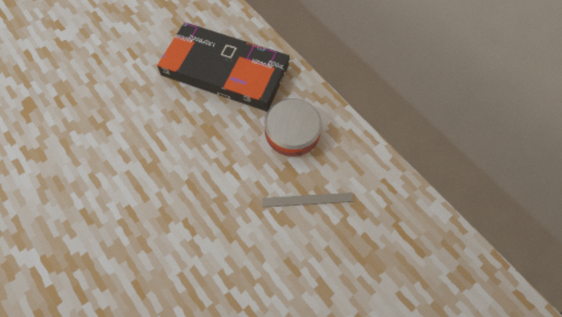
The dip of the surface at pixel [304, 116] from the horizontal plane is 0 deg.
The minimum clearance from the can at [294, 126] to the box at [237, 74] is 0.01 m.
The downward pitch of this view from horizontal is 67 deg.
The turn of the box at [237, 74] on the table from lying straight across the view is 21 deg.
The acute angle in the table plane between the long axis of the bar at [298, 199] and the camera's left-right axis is 4 deg.
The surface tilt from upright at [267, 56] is 90 deg.
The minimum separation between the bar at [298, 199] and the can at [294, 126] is 0.06 m.
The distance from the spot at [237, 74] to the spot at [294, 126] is 0.13 m.
